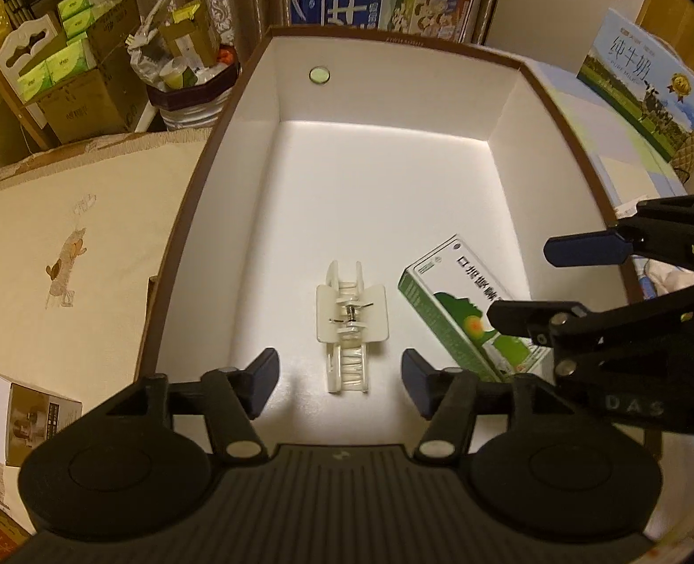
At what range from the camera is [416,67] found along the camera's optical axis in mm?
254

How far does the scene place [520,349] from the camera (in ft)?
0.65

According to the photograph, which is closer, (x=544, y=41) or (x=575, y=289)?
(x=575, y=289)

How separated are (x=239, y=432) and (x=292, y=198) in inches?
9.40

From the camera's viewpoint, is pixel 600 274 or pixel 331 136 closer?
pixel 600 274

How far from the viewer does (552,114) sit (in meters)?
0.20

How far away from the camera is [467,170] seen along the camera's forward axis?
30.8cm

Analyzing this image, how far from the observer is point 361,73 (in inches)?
10.48

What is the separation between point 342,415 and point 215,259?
0.419 ft

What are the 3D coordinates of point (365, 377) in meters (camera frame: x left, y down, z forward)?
(-0.012, 0.062, 0.206)

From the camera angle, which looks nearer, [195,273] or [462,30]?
[195,273]

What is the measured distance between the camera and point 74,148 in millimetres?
681

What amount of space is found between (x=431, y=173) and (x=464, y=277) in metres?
0.13

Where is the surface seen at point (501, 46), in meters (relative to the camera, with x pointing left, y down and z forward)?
(-0.635, -0.950, 0.976)

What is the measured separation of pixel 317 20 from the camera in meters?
0.31

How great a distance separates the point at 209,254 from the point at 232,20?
1.48 m

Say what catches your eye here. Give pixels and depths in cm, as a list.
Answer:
- white-lined box [243,180]: 22.2 cm

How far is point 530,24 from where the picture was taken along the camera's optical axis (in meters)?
0.74
